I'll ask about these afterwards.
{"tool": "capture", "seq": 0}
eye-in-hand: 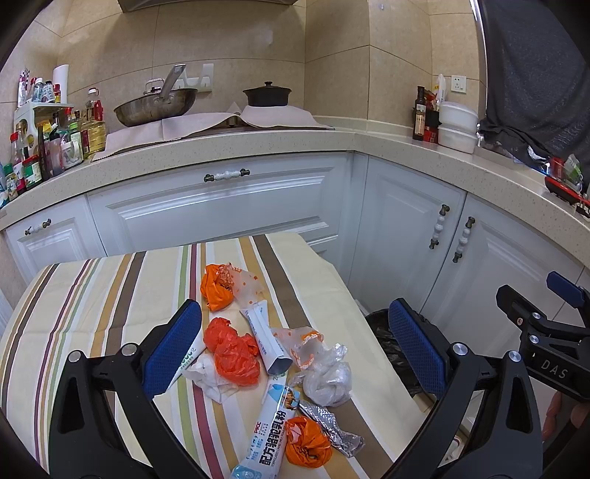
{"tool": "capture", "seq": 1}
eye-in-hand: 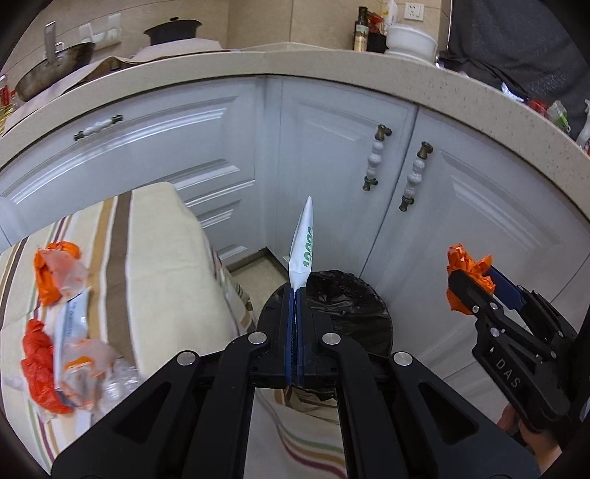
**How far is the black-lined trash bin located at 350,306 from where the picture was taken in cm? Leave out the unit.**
50

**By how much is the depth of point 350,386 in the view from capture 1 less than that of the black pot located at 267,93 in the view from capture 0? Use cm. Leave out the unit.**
65

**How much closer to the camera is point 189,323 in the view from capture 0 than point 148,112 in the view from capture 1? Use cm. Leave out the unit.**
26

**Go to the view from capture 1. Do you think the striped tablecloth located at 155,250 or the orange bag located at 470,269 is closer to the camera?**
orange bag

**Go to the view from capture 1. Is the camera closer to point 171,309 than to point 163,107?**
Yes.

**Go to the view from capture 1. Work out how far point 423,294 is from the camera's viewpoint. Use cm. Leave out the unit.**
38

